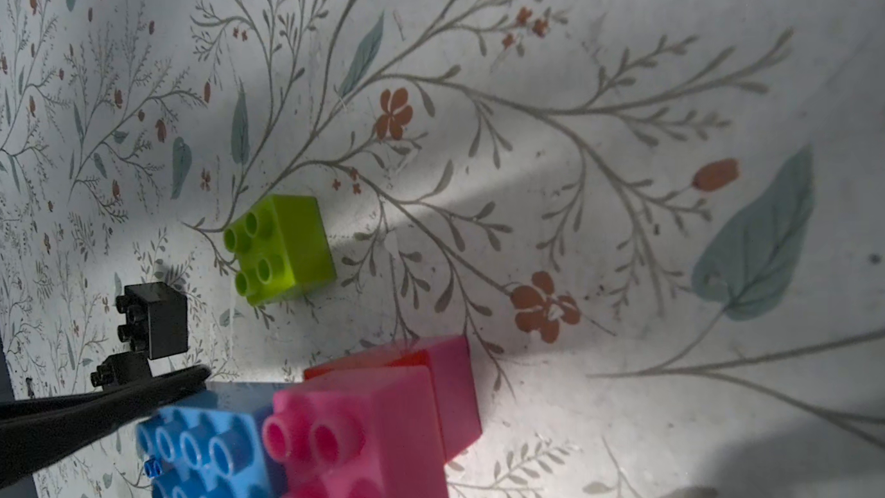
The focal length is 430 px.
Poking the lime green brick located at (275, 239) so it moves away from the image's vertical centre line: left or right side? right
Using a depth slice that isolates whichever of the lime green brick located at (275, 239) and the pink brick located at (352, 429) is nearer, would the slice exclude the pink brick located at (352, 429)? no
